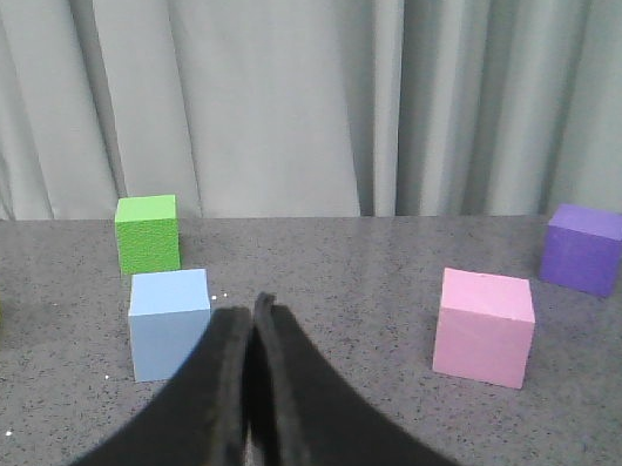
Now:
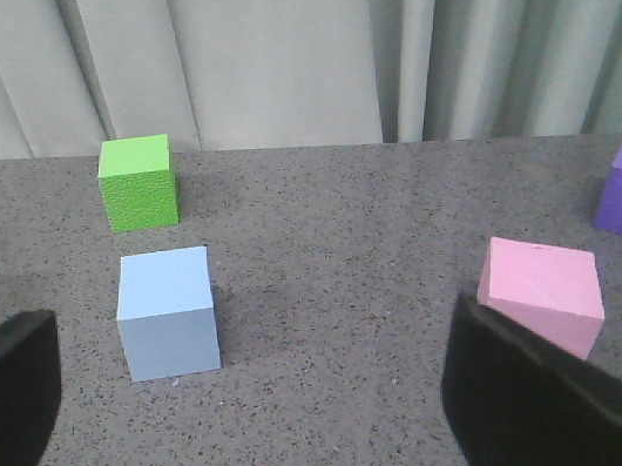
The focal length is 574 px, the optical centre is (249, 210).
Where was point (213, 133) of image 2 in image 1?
[213, 202]
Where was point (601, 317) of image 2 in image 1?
[532, 321]
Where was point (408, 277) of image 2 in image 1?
[380, 312]
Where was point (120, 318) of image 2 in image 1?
[132, 315]
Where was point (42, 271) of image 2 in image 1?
[58, 301]
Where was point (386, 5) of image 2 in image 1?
[361, 100]
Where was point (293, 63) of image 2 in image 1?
[284, 144]
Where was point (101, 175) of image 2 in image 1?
[117, 222]
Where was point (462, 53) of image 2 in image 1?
[426, 142]
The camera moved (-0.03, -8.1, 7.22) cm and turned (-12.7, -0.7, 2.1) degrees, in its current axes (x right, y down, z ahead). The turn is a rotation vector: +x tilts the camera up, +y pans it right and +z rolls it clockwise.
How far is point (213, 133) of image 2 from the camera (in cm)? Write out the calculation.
Match in image 1: (213, 202)
Lens distortion: small
Corrected for the turn = (213, 202) rotated by (12.7, 0.7, -2.1) degrees = (216, 74)
Disparity in y = 74 − 133 = -59 px
Pixels from centre = 74 − 210 = -136 px
Depth = (focal length × move down − pixels from centre × move ahead) / disparity = (574 × (-8.1) − (-136) × 7.22) / (-59) = (-4649.4 − (-981.92)) / (-59) = -3667.48 / (-59) = 62.2 cm
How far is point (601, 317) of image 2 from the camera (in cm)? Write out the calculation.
Match in image 1: (532, 321)
Lens distortion: small
Corrected for the turn = (532, 321) rotated by (12.7, 0.7, -2.1) degrees = (538, 182)
Disparity in y = 182 − 317 = -135 px
Pixels from centre = 182 − 210 = -28 px
Depth = (focal length × move down − pixels from centre × move ahead) / disparity = (574 × (-8.1) − (-28) × 7.22) / (-135) = (-4649.4 − (-202.16)) / (-135) = -4447.24 / (-135) = 32.9 cm
